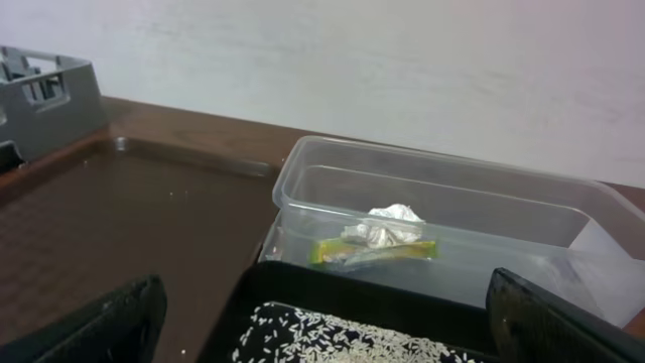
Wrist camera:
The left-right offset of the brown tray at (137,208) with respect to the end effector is twenty-one centimetres to the left.
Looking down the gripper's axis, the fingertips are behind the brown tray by twenty-five centimetres.
